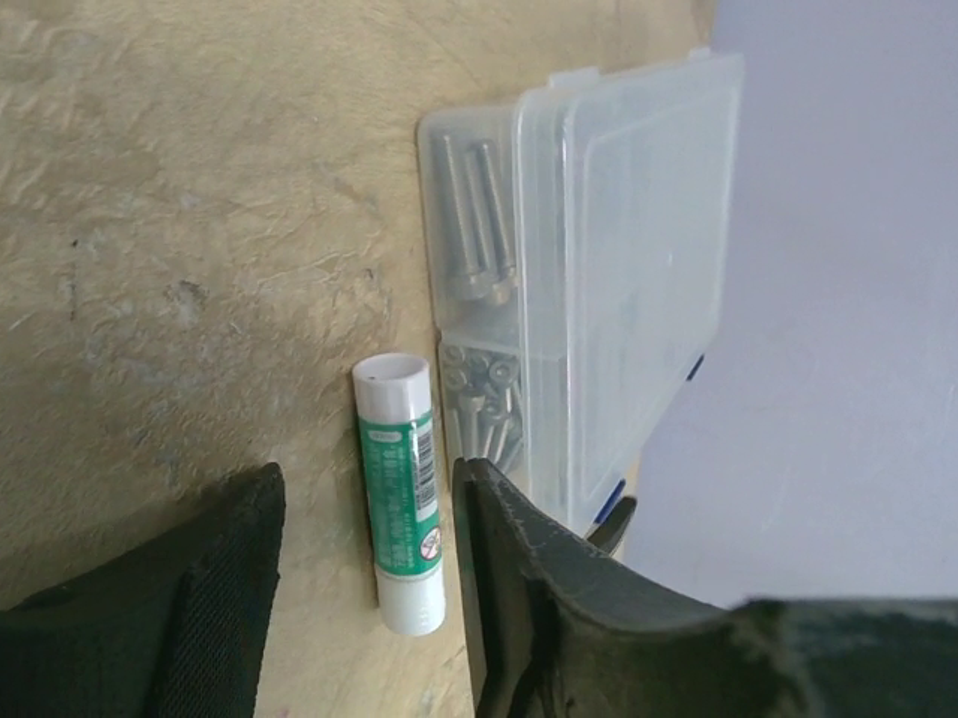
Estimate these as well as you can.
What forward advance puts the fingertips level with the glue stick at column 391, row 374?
2.4 cm
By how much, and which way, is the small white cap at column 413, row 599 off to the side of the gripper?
Right: 0.8 cm
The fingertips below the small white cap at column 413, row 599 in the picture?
No
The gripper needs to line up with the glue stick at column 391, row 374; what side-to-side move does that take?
Right: 0.3 cm
